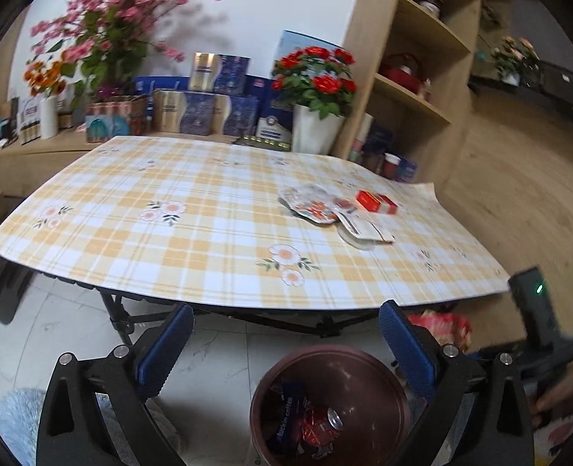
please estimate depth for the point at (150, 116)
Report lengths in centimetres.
The point at (150, 116) sits about 73.5cm away.

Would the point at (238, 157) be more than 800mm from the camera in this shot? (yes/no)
No.

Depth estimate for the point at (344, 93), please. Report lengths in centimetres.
I'd say 62.7cm.

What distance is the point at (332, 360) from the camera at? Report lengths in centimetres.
I'd estimate 36.7cm.

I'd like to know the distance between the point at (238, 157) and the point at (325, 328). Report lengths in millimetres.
The distance is about 440mm.

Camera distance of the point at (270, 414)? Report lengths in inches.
Estimated at 11.2in.

